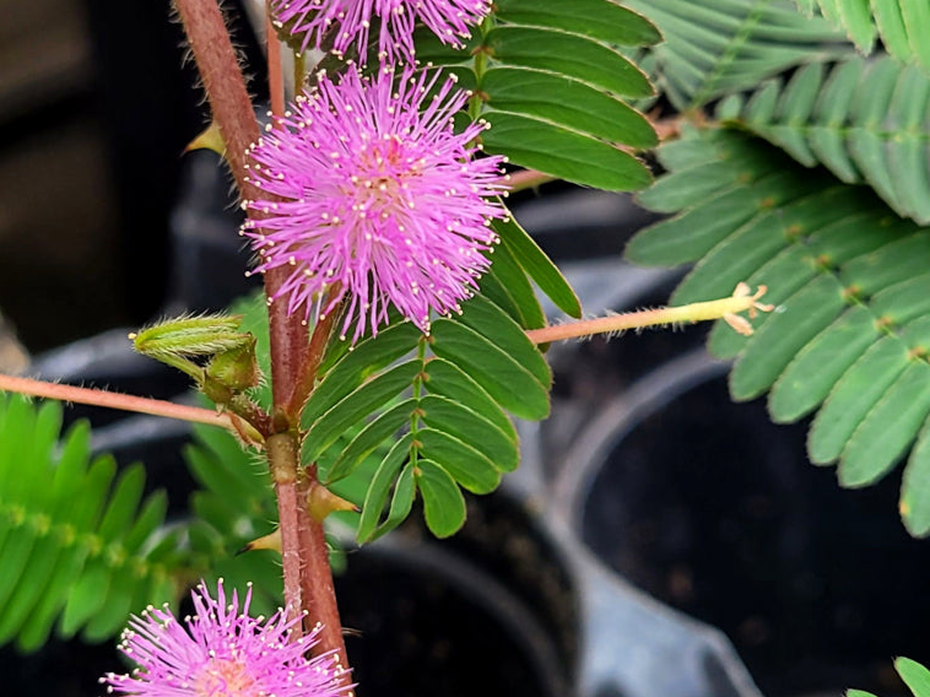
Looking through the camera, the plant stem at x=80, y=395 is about one hundred sixty-six millimetres away.
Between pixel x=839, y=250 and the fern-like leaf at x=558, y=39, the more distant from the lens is pixel x=839, y=250.
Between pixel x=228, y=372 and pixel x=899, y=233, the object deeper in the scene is pixel x=899, y=233.
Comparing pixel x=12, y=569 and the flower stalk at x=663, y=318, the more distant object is pixel x=12, y=569.
